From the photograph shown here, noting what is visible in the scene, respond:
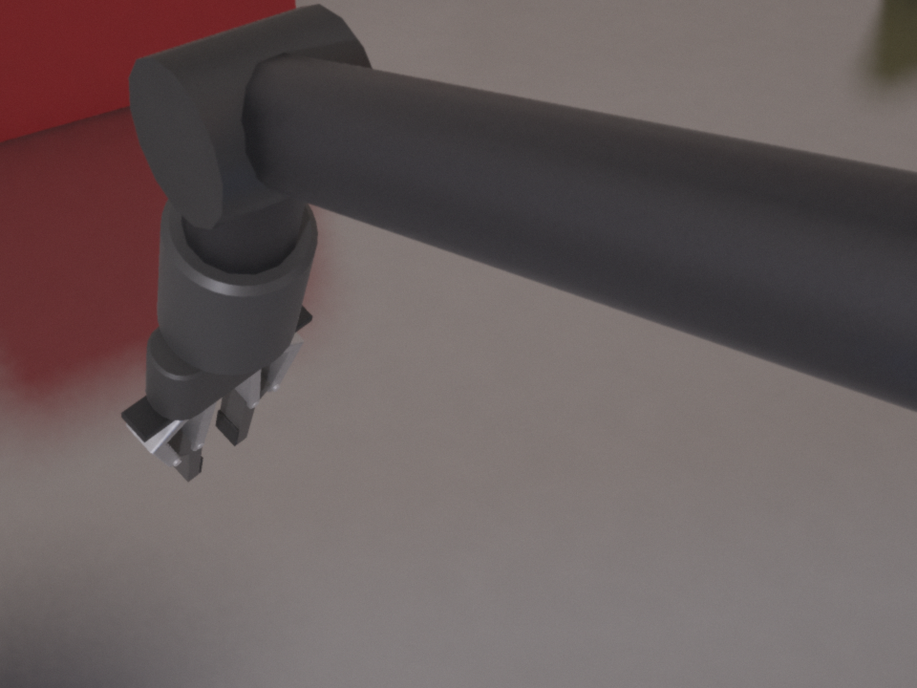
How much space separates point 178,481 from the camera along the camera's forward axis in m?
1.722

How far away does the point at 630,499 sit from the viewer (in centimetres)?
172.0

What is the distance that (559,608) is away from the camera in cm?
157.2

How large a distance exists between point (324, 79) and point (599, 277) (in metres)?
0.127

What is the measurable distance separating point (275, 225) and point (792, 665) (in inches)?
49.77

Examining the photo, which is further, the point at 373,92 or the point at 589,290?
the point at 373,92

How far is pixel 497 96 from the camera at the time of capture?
31.8 centimetres

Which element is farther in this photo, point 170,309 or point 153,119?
point 170,309

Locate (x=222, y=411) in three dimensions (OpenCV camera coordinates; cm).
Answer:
(-13.1, 3.7, 66.3)

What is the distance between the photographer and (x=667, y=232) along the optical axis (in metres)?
0.258

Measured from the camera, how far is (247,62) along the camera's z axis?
15.25 inches

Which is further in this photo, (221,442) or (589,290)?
(221,442)

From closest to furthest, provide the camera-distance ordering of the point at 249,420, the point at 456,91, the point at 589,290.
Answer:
1. the point at 589,290
2. the point at 456,91
3. the point at 249,420

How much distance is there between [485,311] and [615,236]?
5.790 ft

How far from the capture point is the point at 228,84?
1.250 ft

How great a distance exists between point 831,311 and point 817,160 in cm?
3.6

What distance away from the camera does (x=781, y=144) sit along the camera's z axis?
2470mm

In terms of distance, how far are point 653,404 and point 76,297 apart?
3.227 ft

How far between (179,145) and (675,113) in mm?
2271

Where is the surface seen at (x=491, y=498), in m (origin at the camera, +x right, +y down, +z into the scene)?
(0.047, 0.221, 1.714)

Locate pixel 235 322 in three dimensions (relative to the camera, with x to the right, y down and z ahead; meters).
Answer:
(-0.090, -0.009, 0.482)

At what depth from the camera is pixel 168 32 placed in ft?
8.092

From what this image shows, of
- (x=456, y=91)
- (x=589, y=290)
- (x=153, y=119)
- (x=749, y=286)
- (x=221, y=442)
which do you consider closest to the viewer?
(x=749, y=286)
